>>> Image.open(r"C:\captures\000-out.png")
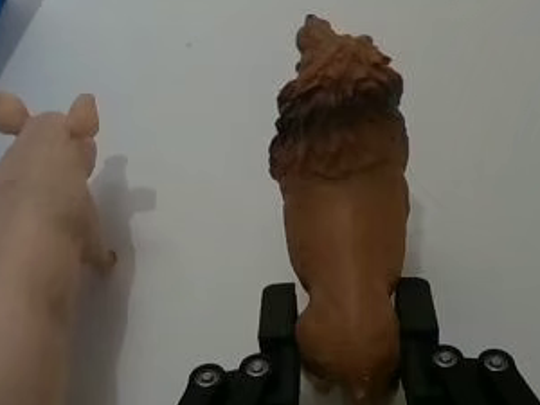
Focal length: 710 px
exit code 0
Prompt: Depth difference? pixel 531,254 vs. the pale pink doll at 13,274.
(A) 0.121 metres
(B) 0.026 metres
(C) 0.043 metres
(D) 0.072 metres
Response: (C) 0.043 metres

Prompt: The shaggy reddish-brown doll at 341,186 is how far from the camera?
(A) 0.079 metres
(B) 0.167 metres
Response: (B) 0.167 metres

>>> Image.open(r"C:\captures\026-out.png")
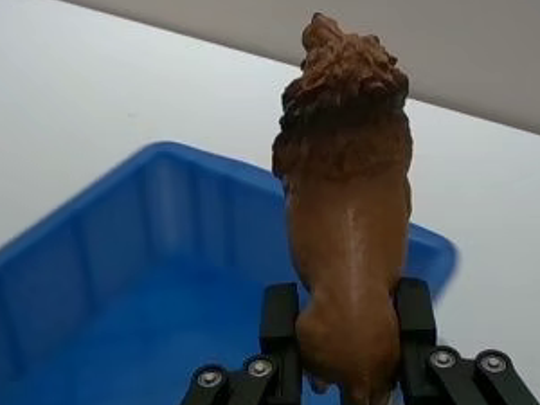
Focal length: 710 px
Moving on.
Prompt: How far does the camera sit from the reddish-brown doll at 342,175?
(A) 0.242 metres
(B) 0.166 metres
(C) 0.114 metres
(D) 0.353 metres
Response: (B) 0.166 metres

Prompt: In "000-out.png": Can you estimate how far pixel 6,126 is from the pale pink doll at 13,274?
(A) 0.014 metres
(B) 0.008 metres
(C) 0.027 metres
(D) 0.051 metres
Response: (D) 0.051 metres

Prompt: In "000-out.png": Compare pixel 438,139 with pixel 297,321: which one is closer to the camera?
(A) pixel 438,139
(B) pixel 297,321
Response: (B) pixel 297,321

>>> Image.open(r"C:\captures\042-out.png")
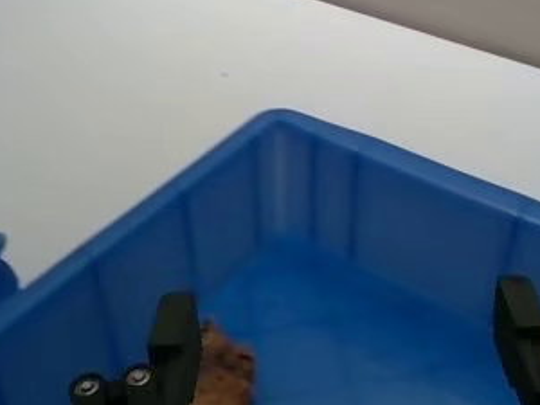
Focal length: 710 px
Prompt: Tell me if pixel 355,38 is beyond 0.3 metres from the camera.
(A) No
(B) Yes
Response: (B) Yes

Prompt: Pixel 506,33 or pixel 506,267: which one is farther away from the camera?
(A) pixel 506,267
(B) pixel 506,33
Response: (B) pixel 506,33

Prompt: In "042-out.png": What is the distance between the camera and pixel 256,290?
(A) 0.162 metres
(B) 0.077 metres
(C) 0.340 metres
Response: (C) 0.340 metres

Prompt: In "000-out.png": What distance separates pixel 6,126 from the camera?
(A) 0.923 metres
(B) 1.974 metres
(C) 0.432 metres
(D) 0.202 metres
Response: (D) 0.202 metres

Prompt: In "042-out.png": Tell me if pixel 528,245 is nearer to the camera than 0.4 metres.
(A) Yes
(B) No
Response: (A) Yes

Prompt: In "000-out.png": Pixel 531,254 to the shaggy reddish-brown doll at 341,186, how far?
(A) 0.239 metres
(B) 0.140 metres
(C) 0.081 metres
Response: (C) 0.081 metres

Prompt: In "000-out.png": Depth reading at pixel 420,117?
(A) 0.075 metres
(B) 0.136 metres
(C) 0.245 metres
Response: (C) 0.245 metres

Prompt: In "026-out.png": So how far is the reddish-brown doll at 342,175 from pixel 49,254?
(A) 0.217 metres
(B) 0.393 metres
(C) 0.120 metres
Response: (A) 0.217 metres

